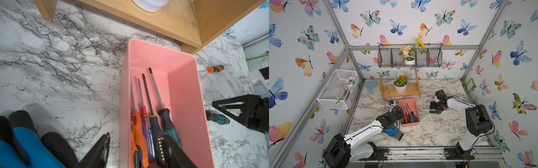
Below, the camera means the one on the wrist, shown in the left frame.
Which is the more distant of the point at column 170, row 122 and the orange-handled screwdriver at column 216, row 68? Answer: The orange-handled screwdriver at column 216, row 68.
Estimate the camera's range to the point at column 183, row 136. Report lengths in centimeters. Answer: 21.0cm.
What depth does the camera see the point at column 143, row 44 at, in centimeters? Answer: 16.5cm.
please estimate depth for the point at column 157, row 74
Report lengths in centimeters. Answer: 25.9cm.
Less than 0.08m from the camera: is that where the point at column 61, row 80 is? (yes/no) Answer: No.
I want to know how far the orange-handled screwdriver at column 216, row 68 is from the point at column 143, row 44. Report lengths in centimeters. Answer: 34.6cm.
